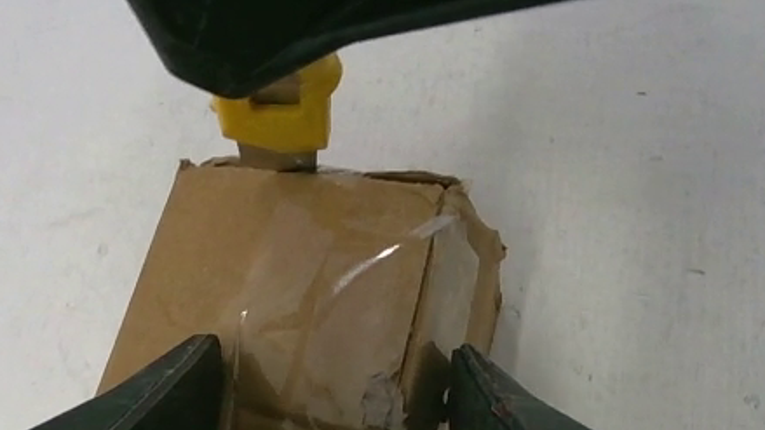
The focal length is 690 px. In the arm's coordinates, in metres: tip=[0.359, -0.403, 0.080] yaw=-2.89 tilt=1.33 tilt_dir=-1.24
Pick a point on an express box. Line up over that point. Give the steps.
Express box: pixel (305, 307)
Where the gripper would land: (332, 358)
Gap right in the picture ≈ 0.001 m
Gap up in the picture ≈ 0.004 m
Picture right, in the arm's axes = (cos(yaw), sin(yaw)) = (cos(-2.89), sin(-2.89)) = (-0.969, -0.249)
Picture up, in the arm's axes = (-sin(yaw), cos(yaw)) = (0.249, -0.969)
Move = gap right × picture right + gap up × picture up = 0.001 × (-0.969, -0.249) + 0.004 × (0.249, -0.969) = (0.000, -0.004) m
New position = tip + move = (0.359, -0.403) + (0.000, -0.004) = (0.359, -0.407) m
Distance to move = √(0.000² + (-0.004)²) = 0.004 m
Already lined up (within 0.02 m)? 0.004 < 0.02, so yes
